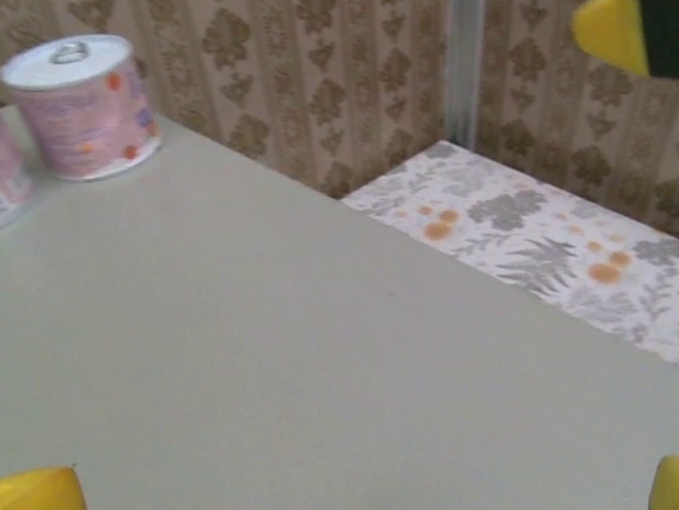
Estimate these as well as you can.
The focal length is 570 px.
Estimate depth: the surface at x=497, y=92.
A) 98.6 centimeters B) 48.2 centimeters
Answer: A)
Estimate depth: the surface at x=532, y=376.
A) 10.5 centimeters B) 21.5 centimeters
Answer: B)
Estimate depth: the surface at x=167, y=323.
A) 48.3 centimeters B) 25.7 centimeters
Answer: B)
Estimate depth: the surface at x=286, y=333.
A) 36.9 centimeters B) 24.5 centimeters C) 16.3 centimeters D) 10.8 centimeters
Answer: B)
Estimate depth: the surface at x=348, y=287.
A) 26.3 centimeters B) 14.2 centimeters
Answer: A)
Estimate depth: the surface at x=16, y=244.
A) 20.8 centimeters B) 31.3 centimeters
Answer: B)
